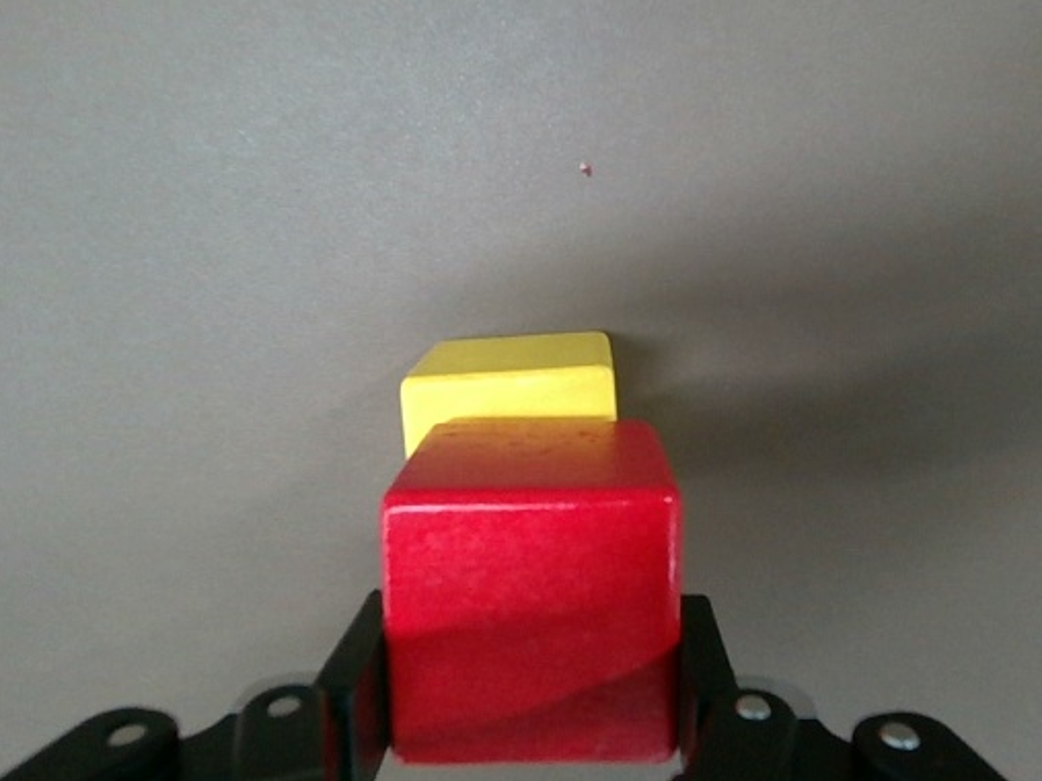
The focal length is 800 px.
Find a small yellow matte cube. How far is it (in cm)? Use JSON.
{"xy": [510, 387], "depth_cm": 18.9}
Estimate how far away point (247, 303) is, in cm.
22.7
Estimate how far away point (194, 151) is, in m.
0.22
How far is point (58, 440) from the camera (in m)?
0.23
